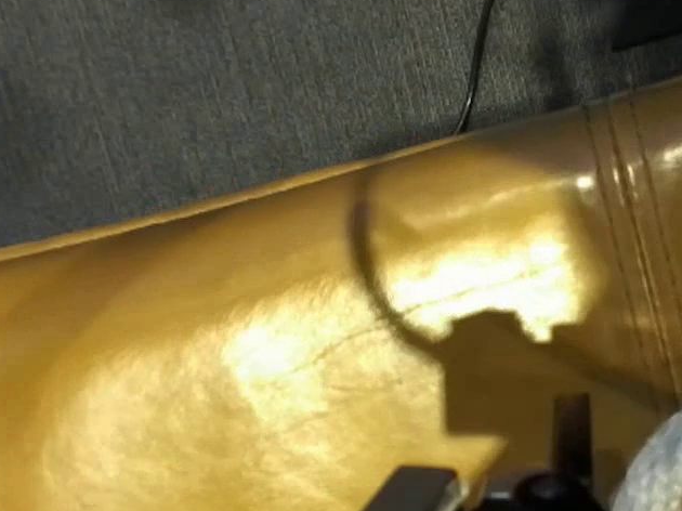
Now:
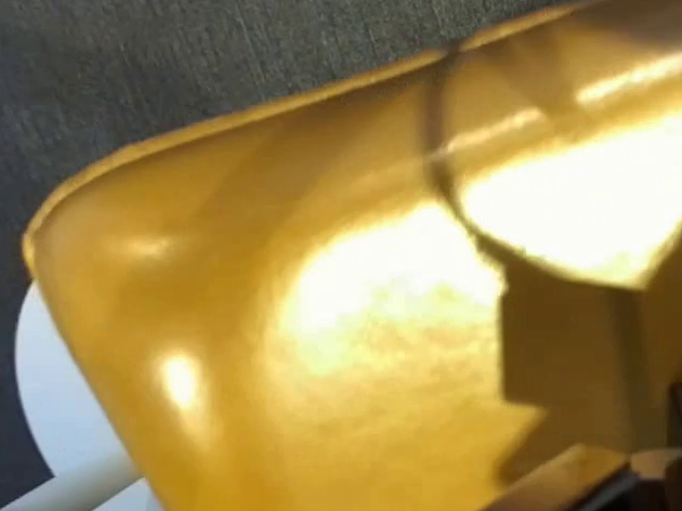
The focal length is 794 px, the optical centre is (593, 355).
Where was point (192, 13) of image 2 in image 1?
[46, 121]
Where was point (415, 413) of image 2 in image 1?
out of view
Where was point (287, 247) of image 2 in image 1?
[72, 364]
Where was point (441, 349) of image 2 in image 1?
[214, 458]
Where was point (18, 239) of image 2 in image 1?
out of view
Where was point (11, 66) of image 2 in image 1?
out of view
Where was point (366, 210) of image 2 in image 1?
[150, 333]
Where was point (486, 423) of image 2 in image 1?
out of view
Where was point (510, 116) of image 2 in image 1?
[284, 258]
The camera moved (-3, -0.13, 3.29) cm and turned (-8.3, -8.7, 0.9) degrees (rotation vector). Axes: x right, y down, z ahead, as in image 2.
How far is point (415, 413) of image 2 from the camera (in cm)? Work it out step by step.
Same point in image 1: out of view, so can't triangulate
Depth ≈ 19.8 cm
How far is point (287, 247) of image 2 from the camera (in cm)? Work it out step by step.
Same point in image 1: (72, 364)
Lens distortion: small
Corrected for the turn = (72, 364) rotated by (8.3, 8.7, -0.9) degrees = (226, 259)
Parallax in x = 226 - 287 = -61 px
Pixels from centre = 226 - 593 = -367 px
Depth = (focal length * move right - pixels from centre * move ahead) / parallax = (794 * (-3) - (-367) * 3.29) / (-61) = (-2382 - (-1207.43)) / (-61) = -1174.57 / (-61) = 19.3 cm
